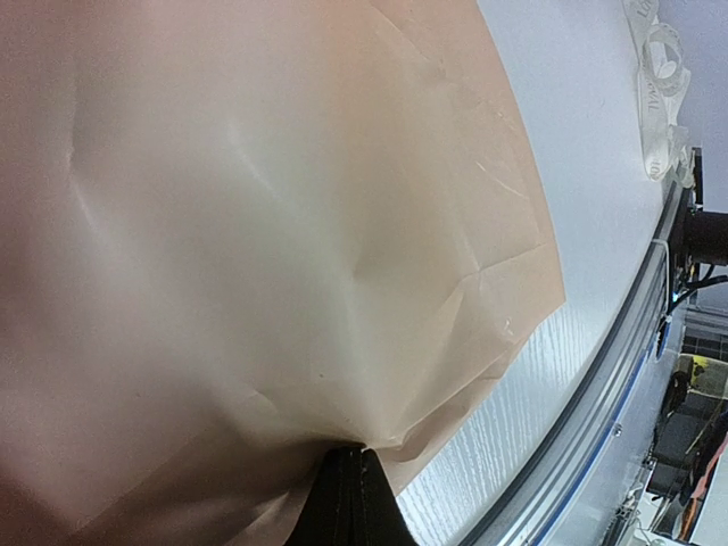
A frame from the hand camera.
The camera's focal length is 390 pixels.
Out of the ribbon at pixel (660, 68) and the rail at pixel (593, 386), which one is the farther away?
ribbon
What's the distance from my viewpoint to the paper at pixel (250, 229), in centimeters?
7.3
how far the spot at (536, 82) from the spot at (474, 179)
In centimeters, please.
6.5
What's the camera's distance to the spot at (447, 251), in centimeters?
10.7
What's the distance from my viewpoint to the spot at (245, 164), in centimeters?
7.0
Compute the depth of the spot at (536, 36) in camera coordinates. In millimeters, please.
133
